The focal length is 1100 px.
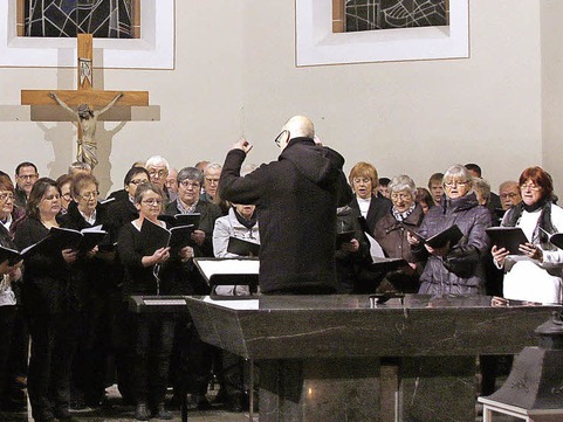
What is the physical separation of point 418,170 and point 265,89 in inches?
82.5

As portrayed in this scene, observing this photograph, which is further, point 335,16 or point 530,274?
point 335,16

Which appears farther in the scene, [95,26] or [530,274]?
[95,26]

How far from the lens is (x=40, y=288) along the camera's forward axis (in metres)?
7.06

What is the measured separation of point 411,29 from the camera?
1269cm

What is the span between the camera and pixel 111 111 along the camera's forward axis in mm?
12868

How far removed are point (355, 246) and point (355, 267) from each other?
0.40 meters

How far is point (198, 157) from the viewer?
13.0m

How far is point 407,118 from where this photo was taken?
12.6 m

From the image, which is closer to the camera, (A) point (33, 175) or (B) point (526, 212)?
(B) point (526, 212)

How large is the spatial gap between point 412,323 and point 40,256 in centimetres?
304

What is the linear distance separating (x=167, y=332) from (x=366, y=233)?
1.69 meters

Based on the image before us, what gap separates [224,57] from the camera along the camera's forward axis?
43.5ft

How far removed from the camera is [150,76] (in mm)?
13059

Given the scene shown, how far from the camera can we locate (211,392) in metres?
8.82

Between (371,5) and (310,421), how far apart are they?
8.83 metres

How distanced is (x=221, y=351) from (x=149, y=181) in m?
1.42

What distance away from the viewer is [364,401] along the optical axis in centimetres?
504

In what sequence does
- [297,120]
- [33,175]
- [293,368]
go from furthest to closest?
[33,175] > [297,120] > [293,368]

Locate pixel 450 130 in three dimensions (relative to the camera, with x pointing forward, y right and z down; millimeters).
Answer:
(12418, 1891, -906)

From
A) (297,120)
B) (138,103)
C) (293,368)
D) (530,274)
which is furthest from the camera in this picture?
(138,103)

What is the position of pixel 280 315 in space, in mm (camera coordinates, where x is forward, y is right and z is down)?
(4630, -5, 438)

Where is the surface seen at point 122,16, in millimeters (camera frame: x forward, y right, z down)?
(13222, -1916, -2339)
